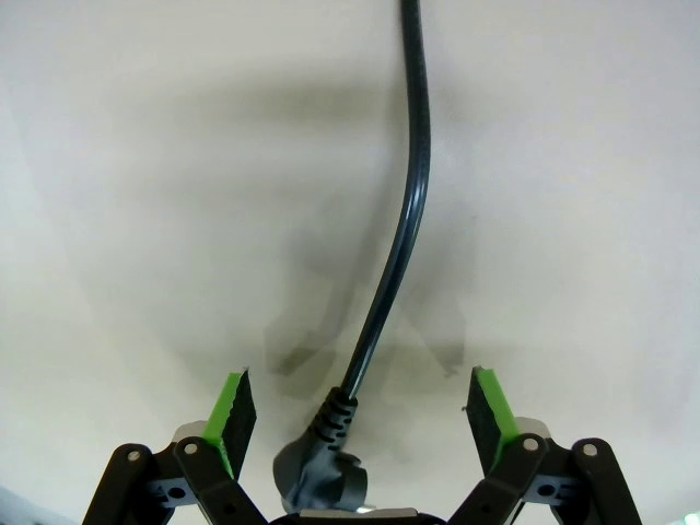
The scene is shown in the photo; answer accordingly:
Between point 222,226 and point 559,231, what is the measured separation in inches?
4.94

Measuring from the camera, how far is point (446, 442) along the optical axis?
17.0cm

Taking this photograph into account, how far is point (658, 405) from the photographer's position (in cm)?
16.4

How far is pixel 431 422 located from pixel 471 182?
0.105 metres

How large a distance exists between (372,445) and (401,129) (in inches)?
5.35

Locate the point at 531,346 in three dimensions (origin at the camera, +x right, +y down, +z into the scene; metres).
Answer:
(0.075, 0.031, 0.152)

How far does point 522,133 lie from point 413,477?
0.535 feet

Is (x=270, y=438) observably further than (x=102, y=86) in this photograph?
Yes

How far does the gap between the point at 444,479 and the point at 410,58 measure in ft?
0.617

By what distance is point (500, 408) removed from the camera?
0.107m

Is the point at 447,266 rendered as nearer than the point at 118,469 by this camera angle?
No

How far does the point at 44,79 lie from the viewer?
119mm

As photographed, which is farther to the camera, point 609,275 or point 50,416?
point 50,416

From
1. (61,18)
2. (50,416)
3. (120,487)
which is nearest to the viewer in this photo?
(120,487)

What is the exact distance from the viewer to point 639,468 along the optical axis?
18.2 centimetres

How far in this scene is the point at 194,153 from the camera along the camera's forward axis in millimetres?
130

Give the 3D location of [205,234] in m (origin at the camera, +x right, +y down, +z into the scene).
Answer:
(-0.054, -0.013, 0.140)

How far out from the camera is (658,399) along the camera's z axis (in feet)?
0.535

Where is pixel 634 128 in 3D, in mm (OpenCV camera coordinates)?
(111, -56, 120)

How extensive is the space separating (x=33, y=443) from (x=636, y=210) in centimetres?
37.2

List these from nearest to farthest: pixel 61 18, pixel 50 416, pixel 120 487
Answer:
pixel 120 487
pixel 61 18
pixel 50 416

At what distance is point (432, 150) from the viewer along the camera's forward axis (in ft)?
0.420

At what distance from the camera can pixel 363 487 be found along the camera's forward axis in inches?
5.98
